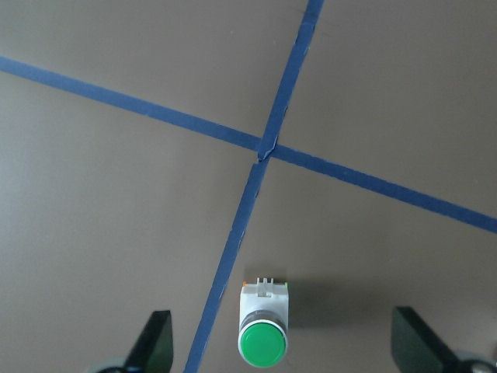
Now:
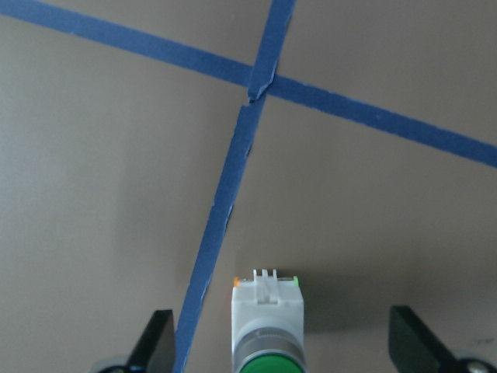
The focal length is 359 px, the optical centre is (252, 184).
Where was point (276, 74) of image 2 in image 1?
[277, 143]
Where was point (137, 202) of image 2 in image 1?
[180, 226]
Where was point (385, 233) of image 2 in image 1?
[352, 255]
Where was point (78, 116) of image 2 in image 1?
[144, 167]
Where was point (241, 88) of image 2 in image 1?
[253, 152]
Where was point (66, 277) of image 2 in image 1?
[127, 277]
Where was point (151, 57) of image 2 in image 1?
[195, 131]
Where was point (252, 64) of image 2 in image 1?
[261, 137]
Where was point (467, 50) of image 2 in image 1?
[407, 131]
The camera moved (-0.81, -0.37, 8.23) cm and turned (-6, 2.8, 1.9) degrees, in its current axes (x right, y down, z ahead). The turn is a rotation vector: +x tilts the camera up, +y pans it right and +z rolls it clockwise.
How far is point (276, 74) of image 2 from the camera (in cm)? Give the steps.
Match in image 1: (277, 143)
Lens distortion: small
With the camera's turn undone = (277, 143) rotated by (6, -2.8, -1.9) degrees = (258, 104)
Disparity in y = 104 − 74 = 30 px
Pixels from centre = 104 − 184 = -80 px
Depth = (focal length × move down − pixels from centre × move ahead) ÷ disparity = (359 × (-0.37) − (-80) × 8.23) ÷ 30 = (-132.83 − (-658.4)) ÷ 30 = 525.57 ÷ 30 = 17.5 cm
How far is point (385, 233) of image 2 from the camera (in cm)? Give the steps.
Match in image 1: (352, 255)
Lens distortion: small
With the camera's turn undone = (352, 255) rotated by (6, -2.8, -1.9) degrees = (334, 213)
Disparity in x = 334 − 385 = -51 px
Pixels from centre = 334 − 252 = 82 px
Depth = (focal length × move right − pixels from centre × move ahead) ÷ disparity = (359 × (-0.81) − 82 × 8.23) ÷ (-51) = (-290.79 − 674.86) ÷ (-51) = -965.65 ÷ (-51) = 18.9 cm
